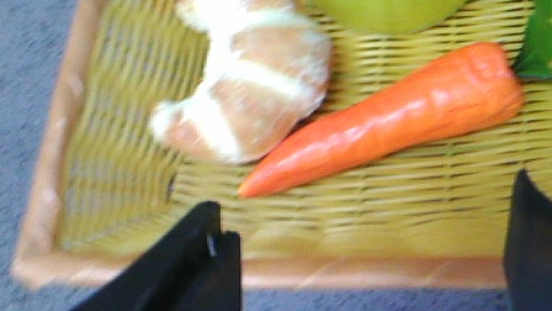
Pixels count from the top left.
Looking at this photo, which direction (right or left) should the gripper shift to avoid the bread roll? right
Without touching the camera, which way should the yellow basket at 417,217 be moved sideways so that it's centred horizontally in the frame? left
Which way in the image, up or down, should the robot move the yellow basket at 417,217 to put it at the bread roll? up
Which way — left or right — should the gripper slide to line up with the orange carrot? right
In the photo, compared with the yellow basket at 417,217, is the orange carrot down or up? up
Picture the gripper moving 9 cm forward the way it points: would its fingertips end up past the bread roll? no
